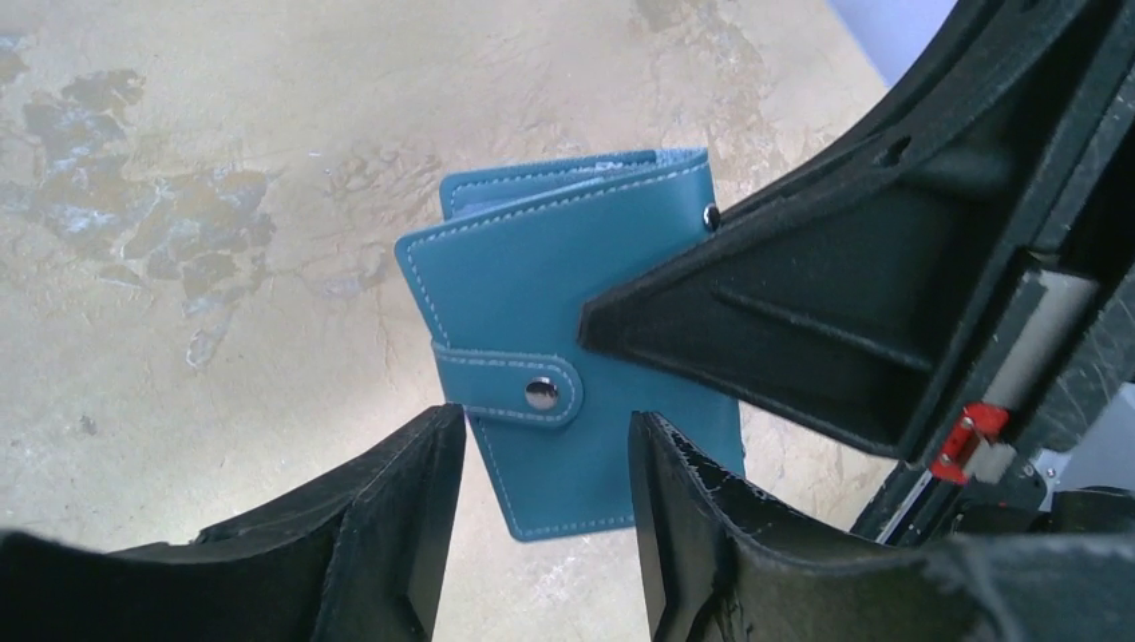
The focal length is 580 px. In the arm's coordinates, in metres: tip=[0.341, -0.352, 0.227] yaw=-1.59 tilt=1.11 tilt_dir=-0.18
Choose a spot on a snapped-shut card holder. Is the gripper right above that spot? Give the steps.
Snapped-shut card holder: pixel (557, 228)
Spot straight below the gripper: (532, 424)
Error right in the picture ≈ -0.003 m
Error up in the picture ≈ 0.045 m
Picture right, in the arm's axes = (cos(yaw), sin(yaw)) = (cos(-1.59), sin(-1.59)) = (-0.019, -1.000)
Picture up, in the arm's axes = (-sin(yaw), cos(yaw)) = (1.000, -0.019)
Move = error right · picture right + error up · picture up = -0.003 · (-0.019, -1.000) + 0.045 · (1.000, -0.019) = (0.045, 0.002) m
Goal = tip + move = (0.341, -0.352) + (0.045, 0.002) = (0.386, -0.350) m
Distance to move = √(0.045² + 0.002²) = 0.045 m
Lined up (within 0.02 m)? 0.045 ≥ 0.02, so no
